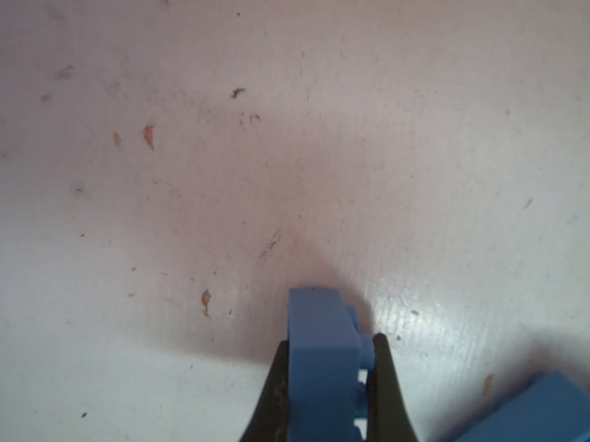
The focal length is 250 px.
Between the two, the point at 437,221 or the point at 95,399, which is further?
the point at 95,399

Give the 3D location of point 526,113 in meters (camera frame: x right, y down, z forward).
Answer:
(0.077, -0.033, 0.079)

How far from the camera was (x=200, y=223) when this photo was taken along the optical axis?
3.78 inches

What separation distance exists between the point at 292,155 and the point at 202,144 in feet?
0.11

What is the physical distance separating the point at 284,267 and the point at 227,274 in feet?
0.07

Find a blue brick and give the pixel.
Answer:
(318, 321)

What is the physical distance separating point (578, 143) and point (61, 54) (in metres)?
0.18

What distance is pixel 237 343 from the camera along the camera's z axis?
105mm

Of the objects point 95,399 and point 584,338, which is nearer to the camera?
point 584,338

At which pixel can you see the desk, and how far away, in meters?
(136, 172), 0.094 meters

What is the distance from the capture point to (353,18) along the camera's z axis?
0.08m

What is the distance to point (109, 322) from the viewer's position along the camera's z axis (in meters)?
0.11

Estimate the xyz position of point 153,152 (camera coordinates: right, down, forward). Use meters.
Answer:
(-0.052, -0.024, 0.092)

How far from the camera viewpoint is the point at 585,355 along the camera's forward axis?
0.312ft

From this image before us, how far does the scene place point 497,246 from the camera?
0.290 feet

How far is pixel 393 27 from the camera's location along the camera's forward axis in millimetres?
78

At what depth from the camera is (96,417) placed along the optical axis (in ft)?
0.39

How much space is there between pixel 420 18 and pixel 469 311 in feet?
0.32
